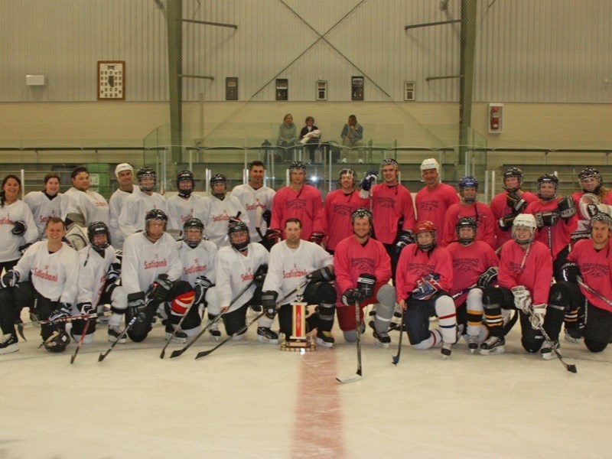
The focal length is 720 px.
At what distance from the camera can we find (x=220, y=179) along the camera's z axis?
6.85m

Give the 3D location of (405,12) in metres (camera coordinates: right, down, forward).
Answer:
(2.11, -4.61, 15.25)

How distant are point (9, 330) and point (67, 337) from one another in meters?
0.47

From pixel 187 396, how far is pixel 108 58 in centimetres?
1270

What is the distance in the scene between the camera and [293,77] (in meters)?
15.4

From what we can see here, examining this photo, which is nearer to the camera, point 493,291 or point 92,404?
point 92,404

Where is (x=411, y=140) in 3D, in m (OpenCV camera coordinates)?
(1.60, -1.36, 10.93)

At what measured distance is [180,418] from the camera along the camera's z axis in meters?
3.80

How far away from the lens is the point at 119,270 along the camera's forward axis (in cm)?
598

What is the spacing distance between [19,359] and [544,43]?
1339cm

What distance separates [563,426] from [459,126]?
28.4 ft

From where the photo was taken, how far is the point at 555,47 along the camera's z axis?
50.4 ft

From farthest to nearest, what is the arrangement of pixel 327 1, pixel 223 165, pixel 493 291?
pixel 327 1, pixel 223 165, pixel 493 291

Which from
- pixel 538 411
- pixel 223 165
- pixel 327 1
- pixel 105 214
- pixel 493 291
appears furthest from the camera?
pixel 327 1

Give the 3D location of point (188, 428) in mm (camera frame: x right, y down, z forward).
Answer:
(-596, 1008, 3641)

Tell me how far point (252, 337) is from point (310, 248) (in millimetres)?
881

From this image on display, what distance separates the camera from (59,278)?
218 inches

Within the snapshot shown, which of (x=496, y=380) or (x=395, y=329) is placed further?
(x=395, y=329)

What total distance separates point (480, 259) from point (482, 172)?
190 inches

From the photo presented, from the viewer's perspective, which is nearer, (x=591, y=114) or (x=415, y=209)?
(x=415, y=209)

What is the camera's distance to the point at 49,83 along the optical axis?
15625 millimetres

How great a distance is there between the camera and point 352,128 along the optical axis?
472 inches

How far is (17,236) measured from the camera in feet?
21.4
